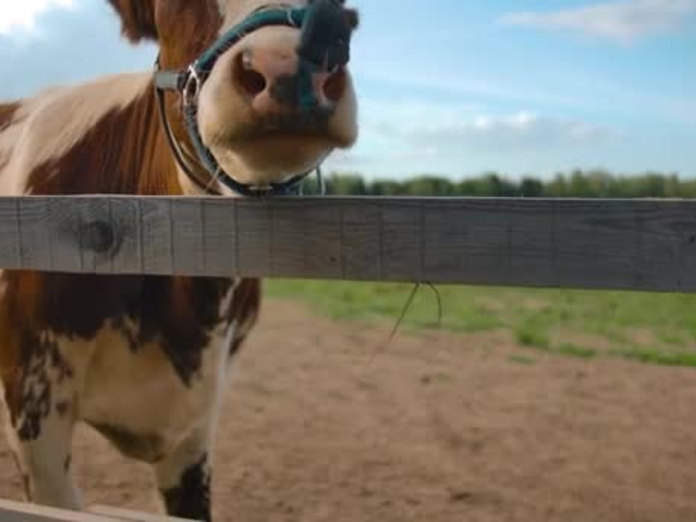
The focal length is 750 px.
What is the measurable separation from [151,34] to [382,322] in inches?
291

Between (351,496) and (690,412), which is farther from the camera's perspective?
(690,412)

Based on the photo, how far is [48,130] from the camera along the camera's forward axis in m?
2.60

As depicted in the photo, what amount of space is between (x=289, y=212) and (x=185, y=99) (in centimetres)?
53

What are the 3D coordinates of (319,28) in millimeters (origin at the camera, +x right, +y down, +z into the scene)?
(-51, -416, 1331)

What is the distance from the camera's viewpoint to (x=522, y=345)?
26.0 ft

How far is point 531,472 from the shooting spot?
448 centimetres

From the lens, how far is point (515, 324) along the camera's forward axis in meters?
9.20

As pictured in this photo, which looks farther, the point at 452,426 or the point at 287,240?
the point at 452,426

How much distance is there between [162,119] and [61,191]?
1.76ft

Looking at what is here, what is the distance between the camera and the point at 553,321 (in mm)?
9527

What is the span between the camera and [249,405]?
5746 mm

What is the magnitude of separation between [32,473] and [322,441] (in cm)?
283

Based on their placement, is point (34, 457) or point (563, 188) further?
point (563, 188)

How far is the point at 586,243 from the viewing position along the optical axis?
120 centimetres

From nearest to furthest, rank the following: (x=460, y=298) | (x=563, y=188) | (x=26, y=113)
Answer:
(x=26, y=113) < (x=460, y=298) < (x=563, y=188)

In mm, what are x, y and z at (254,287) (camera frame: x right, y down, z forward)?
(-393, 112, 3105)

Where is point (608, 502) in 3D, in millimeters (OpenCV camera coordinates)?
(1413, 1315, 4119)

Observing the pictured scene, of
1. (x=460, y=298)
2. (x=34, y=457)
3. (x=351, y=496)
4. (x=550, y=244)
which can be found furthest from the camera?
(x=460, y=298)

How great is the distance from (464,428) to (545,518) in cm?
134

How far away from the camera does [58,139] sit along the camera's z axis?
100 inches

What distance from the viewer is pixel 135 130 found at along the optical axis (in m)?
2.44

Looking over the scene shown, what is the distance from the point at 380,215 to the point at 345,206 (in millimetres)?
68
